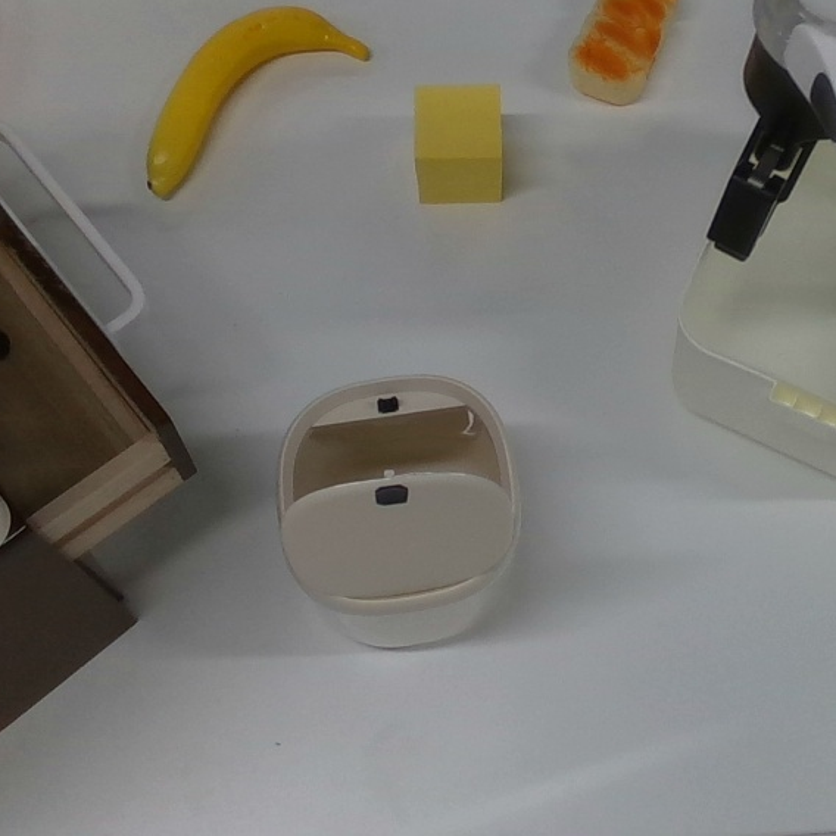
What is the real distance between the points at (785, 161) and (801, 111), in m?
0.041
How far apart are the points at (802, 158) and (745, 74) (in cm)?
6.2
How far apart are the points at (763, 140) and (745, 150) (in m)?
0.028
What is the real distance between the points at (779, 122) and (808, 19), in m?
0.091
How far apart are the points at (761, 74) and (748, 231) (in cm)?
9.2
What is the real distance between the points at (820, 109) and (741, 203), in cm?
10.1
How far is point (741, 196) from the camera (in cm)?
71.1
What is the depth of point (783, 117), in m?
0.691
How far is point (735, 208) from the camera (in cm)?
72.0
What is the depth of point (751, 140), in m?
0.739
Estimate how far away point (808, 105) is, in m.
0.675
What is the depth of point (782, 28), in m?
0.633
